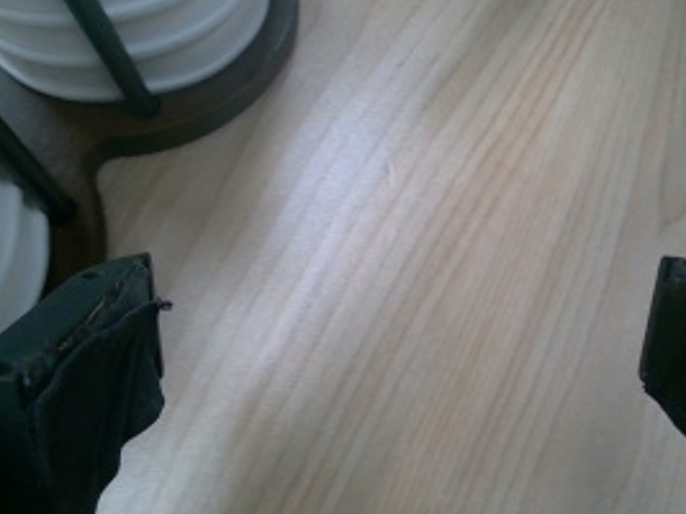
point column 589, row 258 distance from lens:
16.0 centimetres
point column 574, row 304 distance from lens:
15.5 centimetres
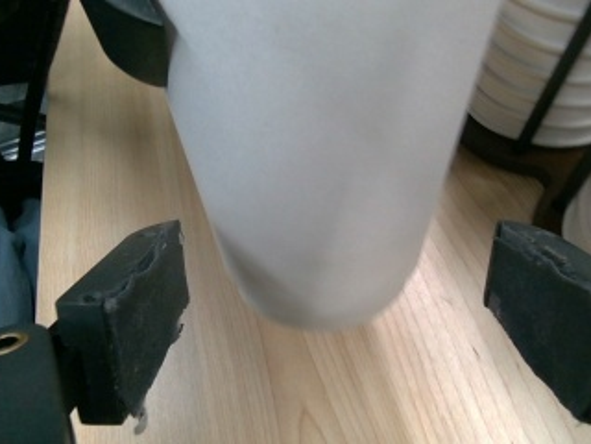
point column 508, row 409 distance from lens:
16.2 centimetres
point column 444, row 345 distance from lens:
17.9 centimetres
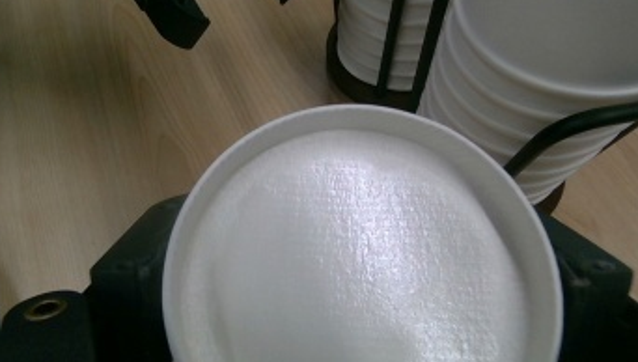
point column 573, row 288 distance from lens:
7.1 centimetres
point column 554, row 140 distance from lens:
14.7 centimetres
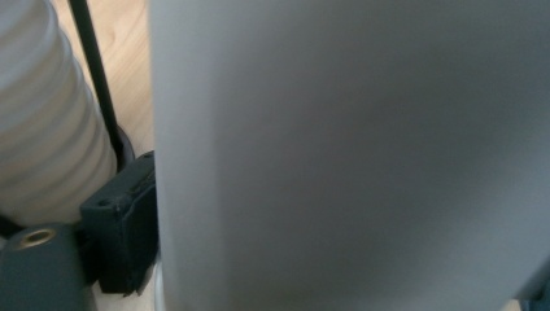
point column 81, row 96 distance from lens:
12.1 centimetres
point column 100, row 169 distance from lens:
14.3 centimetres
